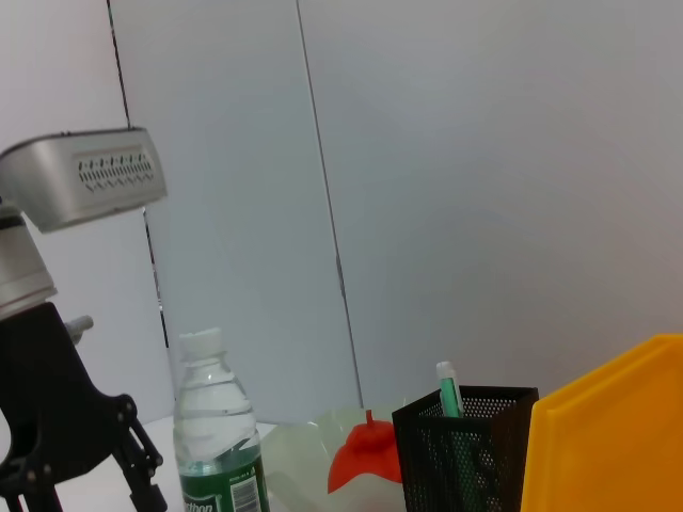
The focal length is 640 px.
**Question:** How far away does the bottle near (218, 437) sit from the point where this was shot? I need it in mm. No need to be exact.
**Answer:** 461 millimeters

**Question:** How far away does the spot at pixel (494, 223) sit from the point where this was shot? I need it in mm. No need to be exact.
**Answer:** 601 millimeters

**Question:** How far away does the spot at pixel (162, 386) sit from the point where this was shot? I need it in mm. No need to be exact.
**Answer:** 1028 millimeters

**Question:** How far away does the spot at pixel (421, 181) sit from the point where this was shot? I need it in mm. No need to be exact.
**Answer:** 652 millimeters

